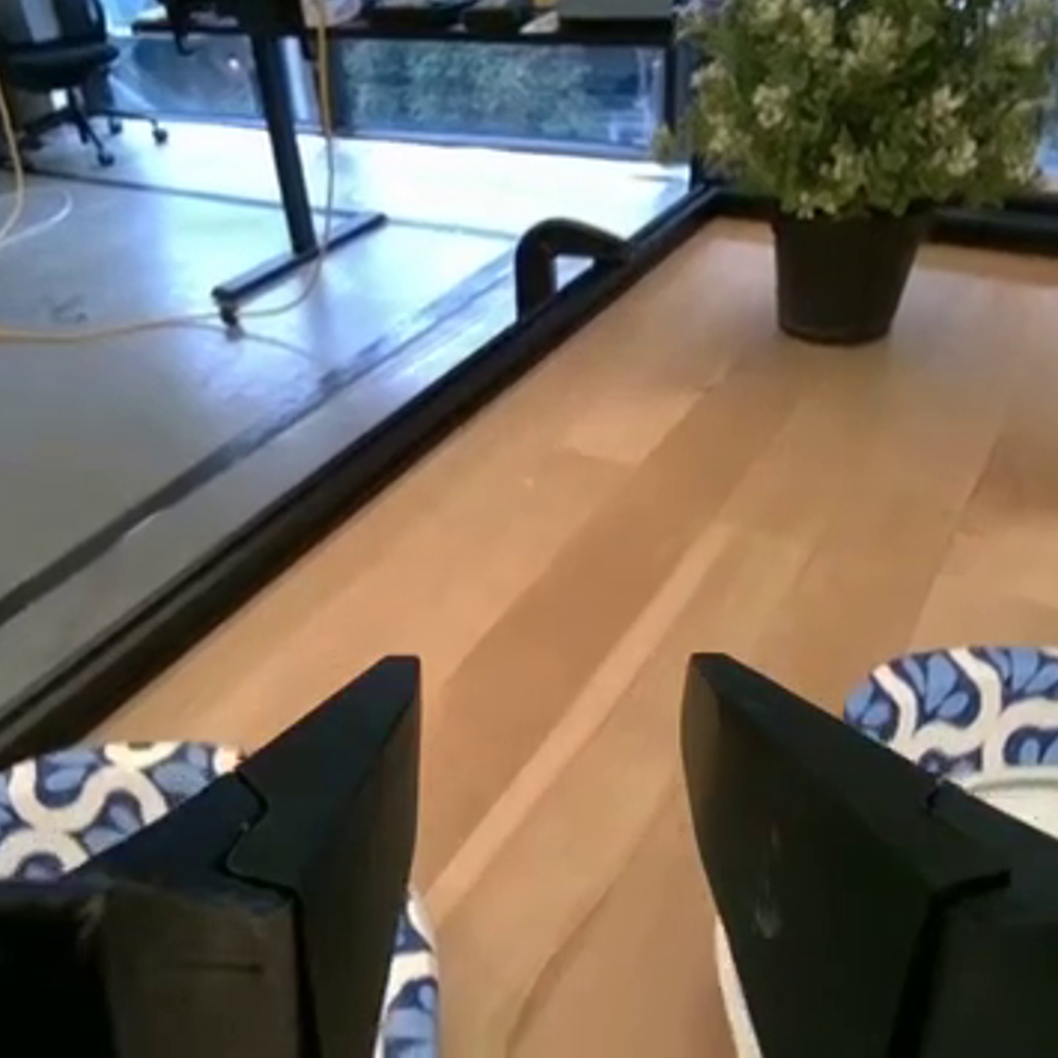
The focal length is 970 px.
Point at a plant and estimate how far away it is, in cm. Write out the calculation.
Location: (874, 84)
Edge pixels: (695, 101), (1050, 101)
Size in pixels = 1050 - 695 = 355 px
True size ≈ 16.2 cm
Depth = focal length × true size / size in pixels = 970 × 16.2 / 355 = 44.3 cm
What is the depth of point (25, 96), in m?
3.988
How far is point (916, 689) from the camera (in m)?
0.269
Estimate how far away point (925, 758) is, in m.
0.269
